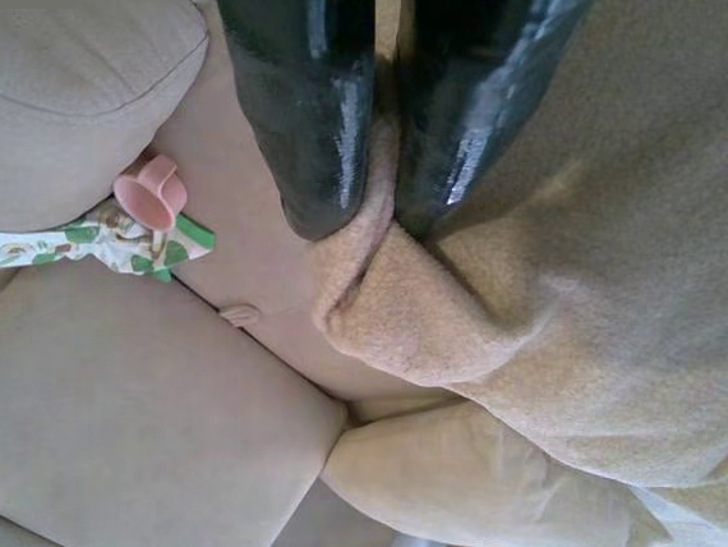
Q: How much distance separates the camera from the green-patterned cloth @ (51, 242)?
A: ~56.0cm
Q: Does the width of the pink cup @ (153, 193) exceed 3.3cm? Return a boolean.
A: true
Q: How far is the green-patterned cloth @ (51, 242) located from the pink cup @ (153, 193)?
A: ~14.9cm
